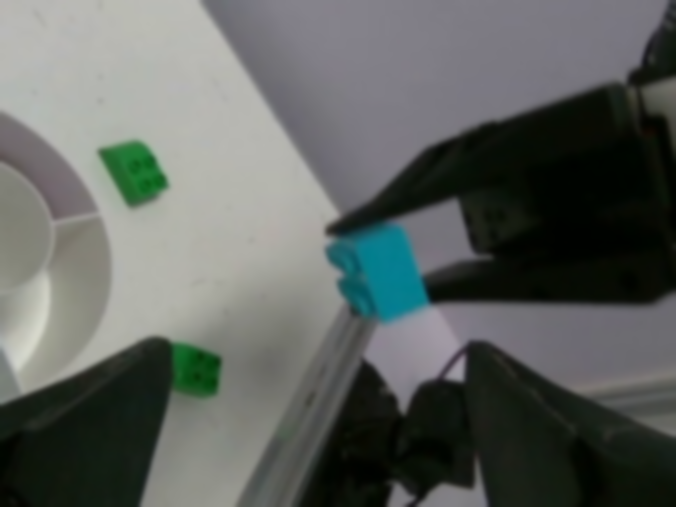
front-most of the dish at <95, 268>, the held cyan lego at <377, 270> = The held cyan lego.
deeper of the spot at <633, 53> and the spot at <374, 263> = The spot at <633, 53>.
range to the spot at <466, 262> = 24.7cm.
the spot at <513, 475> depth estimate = 10.5cm.
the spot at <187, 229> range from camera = 46.6cm.
